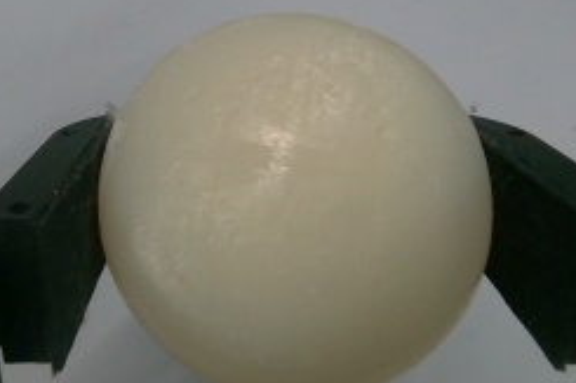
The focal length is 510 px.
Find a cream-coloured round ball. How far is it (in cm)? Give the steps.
Pixel: (295, 184)
Edge pixels: (99, 207), (490, 207)
Size in the image = 490 − 99 = 391 px
Physical size ≈ 6.0 cm
Depth = focal length × physical size ÷ size in the image = 510 × 6.0 ÷ 391 = 7.8 cm
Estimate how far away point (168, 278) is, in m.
0.071
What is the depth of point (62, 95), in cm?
19.2
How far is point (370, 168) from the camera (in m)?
0.073
